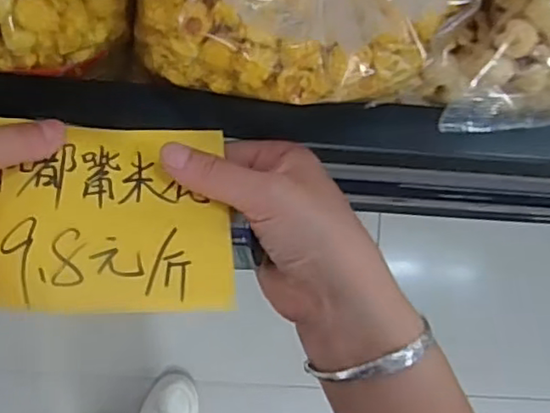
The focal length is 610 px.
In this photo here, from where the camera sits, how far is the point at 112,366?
1096 mm

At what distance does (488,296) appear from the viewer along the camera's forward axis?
1.830 metres

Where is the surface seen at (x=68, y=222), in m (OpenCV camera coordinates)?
(-0.100, 0.008, 0.282)

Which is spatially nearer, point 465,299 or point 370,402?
point 370,402

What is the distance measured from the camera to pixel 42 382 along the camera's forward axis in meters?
1.044

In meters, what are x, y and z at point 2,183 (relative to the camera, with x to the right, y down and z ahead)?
(-0.135, -0.011, 0.284)

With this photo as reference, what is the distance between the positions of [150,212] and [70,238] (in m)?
0.042

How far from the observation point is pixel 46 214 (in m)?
0.281

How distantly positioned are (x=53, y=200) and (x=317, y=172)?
0.440 feet

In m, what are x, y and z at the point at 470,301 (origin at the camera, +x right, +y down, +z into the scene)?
(0.546, 0.267, 1.877)

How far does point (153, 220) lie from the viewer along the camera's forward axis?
295 millimetres

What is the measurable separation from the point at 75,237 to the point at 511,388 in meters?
1.899

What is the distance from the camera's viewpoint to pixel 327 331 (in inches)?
12.19

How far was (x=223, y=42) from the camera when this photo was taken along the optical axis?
0.293 metres

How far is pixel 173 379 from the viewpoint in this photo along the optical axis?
3.624 ft

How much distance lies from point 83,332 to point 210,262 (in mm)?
869

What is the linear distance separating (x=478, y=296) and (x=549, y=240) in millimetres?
286

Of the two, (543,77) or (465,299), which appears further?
(465,299)

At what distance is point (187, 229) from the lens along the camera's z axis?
296 mm

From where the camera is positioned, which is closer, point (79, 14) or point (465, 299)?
point (79, 14)

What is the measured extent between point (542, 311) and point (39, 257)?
5.520ft

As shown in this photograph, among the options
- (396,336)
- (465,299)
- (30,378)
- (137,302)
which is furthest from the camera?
(465,299)

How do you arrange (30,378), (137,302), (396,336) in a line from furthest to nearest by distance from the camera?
(30,378) → (396,336) → (137,302)
